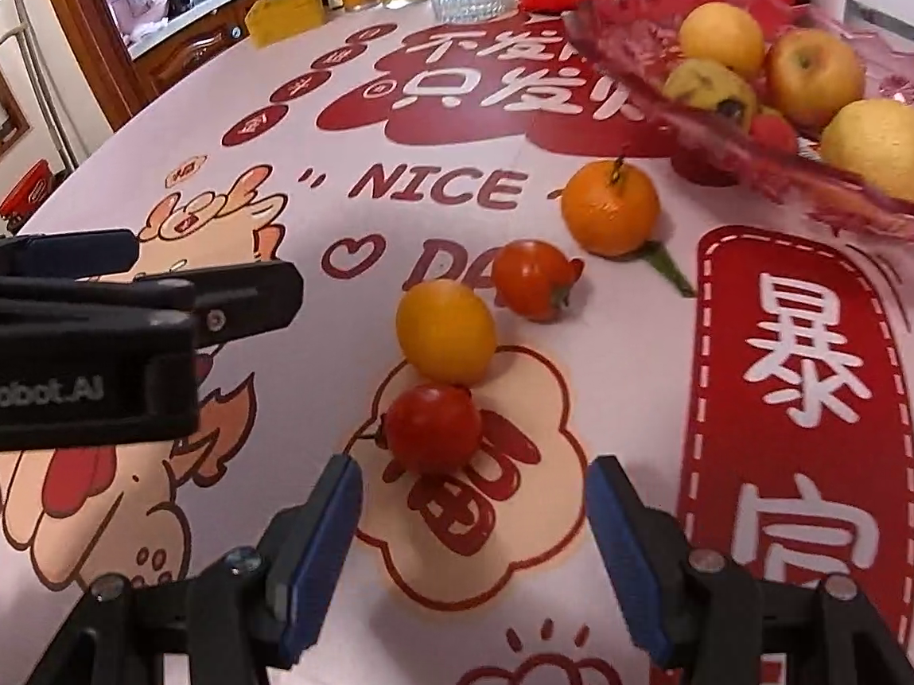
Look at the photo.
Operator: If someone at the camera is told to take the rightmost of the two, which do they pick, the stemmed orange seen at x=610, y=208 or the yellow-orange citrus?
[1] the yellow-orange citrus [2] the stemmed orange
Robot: 2
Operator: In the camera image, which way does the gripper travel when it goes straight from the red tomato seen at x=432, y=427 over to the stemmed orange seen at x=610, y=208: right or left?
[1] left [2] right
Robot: 2
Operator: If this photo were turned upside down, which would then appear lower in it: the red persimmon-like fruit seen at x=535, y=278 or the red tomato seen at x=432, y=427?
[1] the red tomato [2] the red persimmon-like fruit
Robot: 2
